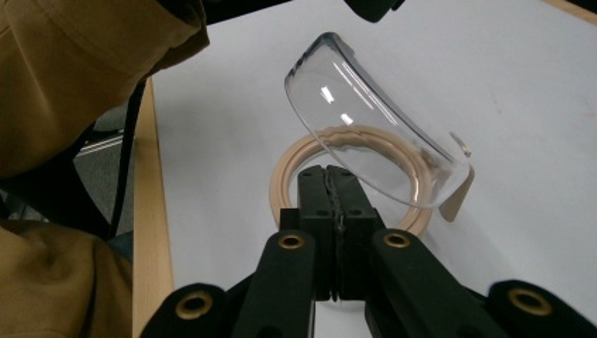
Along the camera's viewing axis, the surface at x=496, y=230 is 220 millimeters out.
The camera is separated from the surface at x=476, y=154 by 261 millimeters.
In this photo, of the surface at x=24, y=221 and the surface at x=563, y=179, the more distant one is the surface at x=24, y=221.
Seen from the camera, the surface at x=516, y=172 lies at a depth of 246 millimeters.
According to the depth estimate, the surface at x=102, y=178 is 954 millimeters from the camera.
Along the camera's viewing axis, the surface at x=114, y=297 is 240 millimeters out.
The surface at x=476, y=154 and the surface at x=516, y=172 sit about 32 millimeters from each other.
